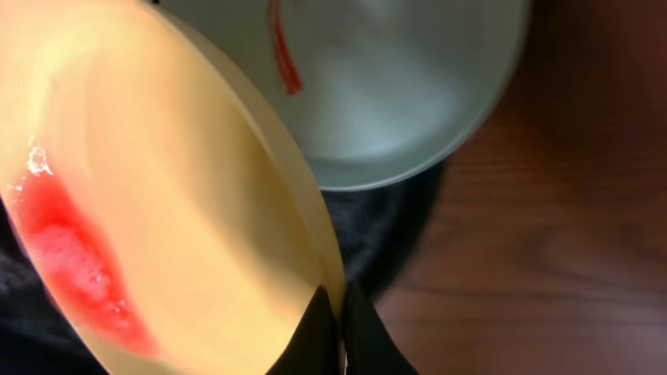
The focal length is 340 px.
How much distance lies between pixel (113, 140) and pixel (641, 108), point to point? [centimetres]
I'd say 32.0cm.
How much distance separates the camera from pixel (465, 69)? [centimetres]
21.2cm, roughly.
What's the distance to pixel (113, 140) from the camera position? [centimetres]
The depth is 10.4cm.
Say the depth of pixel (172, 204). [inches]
That's 4.1in.
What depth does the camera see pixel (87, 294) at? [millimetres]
The camera is 130mm from pixel (87, 294).
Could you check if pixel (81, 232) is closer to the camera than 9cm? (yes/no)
no
